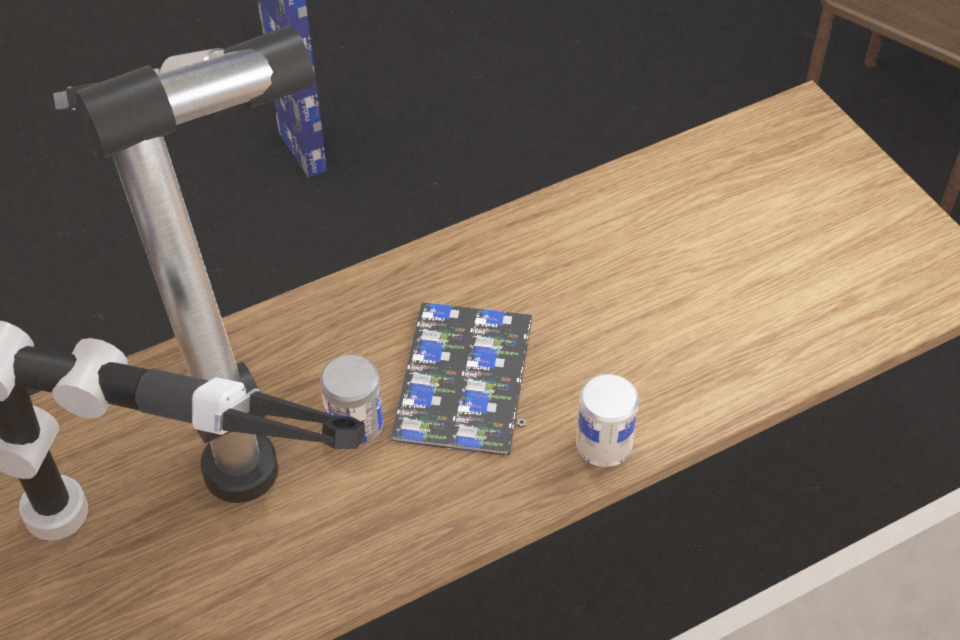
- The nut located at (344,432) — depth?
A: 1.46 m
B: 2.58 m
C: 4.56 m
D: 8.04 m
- A
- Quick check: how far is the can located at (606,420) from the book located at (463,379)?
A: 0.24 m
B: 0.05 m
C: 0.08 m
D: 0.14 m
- A
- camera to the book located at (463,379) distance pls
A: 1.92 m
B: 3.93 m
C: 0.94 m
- A
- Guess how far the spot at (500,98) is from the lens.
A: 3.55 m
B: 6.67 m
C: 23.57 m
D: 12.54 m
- A
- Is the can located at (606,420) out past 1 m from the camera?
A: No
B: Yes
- B
